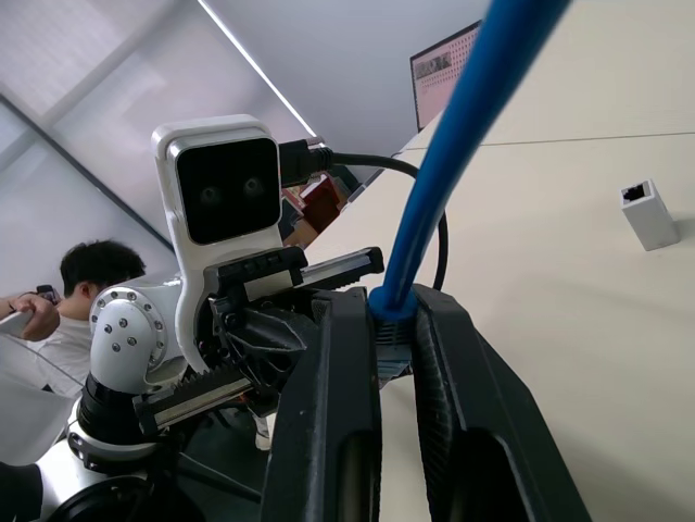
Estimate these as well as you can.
What's the 3D distance pixel (x=446, y=310) to pixel (x=116, y=381)?
1) 9.5 inches 2) 2.4 inches 3) 4.8 inches
1)
Quick one: depth of pixel (x=298, y=377)?
1) 0.8 inches 2) 2.6 inches 3) 4.9 inches 4) 1.4 inches
2)
From the camera, how far is pixel (x=485, y=85)?
1) 3.8 inches 2) 1.9 inches
2)
I need to know which of pixel (x=446, y=310) and pixel (x=667, y=273) is farther from the camera.
1) pixel (x=446, y=310) 2) pixel (x=667, y=273)
2)
Farther one, pixel (x=348, y=345) or pixel (x=116, y=381)?
1) pixel (x=116, y=381) 2) pixel (x=348, y=345)
1)
